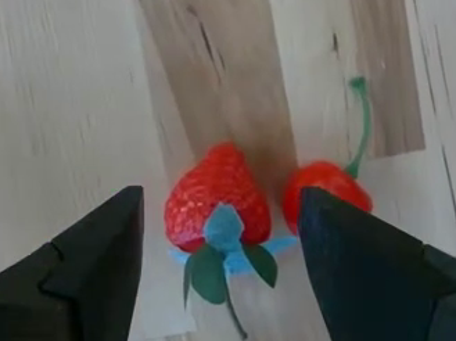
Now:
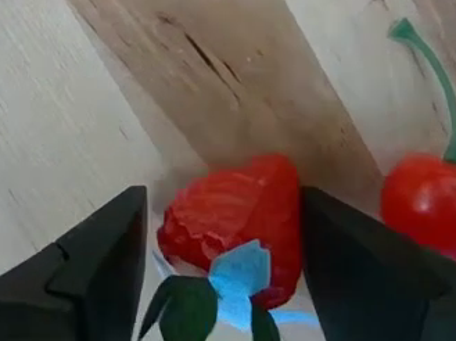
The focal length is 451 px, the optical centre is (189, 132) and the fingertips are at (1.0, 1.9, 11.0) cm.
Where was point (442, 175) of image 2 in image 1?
[335, 175]
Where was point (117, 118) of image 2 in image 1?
[131, 65]
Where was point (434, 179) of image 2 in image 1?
[329, 177]
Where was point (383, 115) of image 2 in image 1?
[312, 128]
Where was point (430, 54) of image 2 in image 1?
[366, 106]
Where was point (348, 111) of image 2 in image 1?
[291, 117]
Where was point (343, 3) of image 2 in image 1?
[311, 44]
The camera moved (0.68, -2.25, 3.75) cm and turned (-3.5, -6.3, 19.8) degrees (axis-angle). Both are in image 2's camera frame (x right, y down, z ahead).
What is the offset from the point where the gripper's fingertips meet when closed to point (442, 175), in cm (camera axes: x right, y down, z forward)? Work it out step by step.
Match in image 1: (335, 175)
Lens distortion: small
With the camera's turn undone = (335, 175) rotated by (3.5, 6.3, -19.8) degrees = (393, 86)
Shift in y = 86 - 175 = -89 px
Pixels from centre = 86 - 132 = -46 px
Depth = (focal length * move down - pixels from centre * move ahead) / shift = (451 * (-2.25) - (-46) * 3.75) / (-89) = (-1014.75 - (-172.5)) / (-89) = -842.25 / (-89) = 9.5 cm
Right of the camera = (x - centre x) * depth / focal length = (442 - 189) * 9.5 / 451 = 5.3 cm
Down from the camera = (y - centre y) * depth / focal length = (175 - 132) * 9.5 / 451 = 0.9 cm
Offset = (right, down, depth) - fingertips = (5.3, 0.9, 9.5) - (1.0, 1.9, 11.0) = (4.3, -1.0, -1.5) cm
Between the fingers? maybe
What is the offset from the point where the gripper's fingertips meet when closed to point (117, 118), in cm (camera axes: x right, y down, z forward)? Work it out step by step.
Match in image 1: (131, 65)
Lens distortion: small
With the camera's turn undone = (131, 65) rotated by (3.5, 6.3, -19.8) degrees = (156, 53)
Shift in y = 53 - 118 = -65 px
Pixels from centre = 53 - 132 = -79 px
Depth = (focal length * move down - pixels from centre * move ahead) / shift = (451 * (-2.25) - (-79) * 3.75) / (-65) = (-1014.75 - (-296.25)) / (-65) = -718.5 / (-65) = 11.1 cm
Right of the camera = (x - centre x) * depth / focal length = (117 - 189) * 11.1 / 451 = -1.8 cm
Down from the camera = (y - centre y) * depth / focal length = (118 - 132) * 11.1 / 451 = -0.3 cm
Offset = (right, down, depth) - fingertips = (-1.8, -0.3, 11.1) - (1.0, 1.9, 11.0) = (-2.8, -2.2, 0.1) cm
Between the fingers? no
